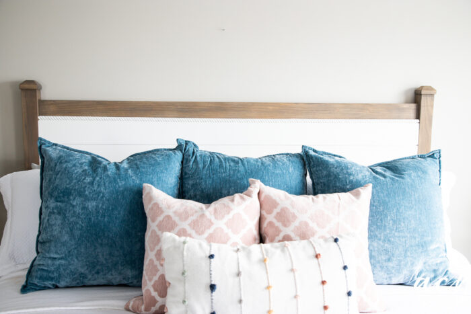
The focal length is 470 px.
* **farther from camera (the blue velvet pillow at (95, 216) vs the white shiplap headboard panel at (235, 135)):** white shiplap headboard panel
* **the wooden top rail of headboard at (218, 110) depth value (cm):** 238.2
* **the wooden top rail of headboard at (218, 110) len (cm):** 207.7
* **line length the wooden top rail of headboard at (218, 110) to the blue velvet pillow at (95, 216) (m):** 0.900
